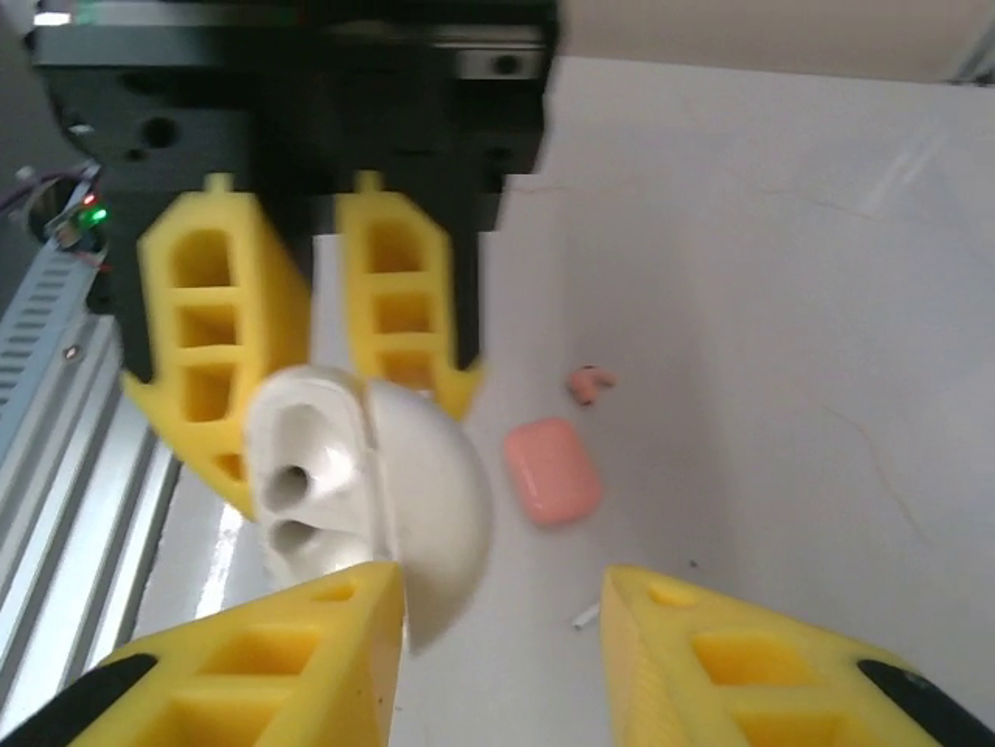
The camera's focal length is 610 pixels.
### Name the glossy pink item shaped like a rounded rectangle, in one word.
Case

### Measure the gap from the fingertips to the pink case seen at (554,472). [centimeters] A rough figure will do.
24 cm

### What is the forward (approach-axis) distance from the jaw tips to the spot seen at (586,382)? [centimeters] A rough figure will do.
26 cm

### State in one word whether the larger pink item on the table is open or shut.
Shut

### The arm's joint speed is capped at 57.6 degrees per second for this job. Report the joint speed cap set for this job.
The joint speed cap is 57.6 degrees per second.

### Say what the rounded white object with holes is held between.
Yellow gripper fingers

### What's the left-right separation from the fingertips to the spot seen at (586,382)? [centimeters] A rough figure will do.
right 5 cm

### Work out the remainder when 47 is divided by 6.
The remainder is 5.

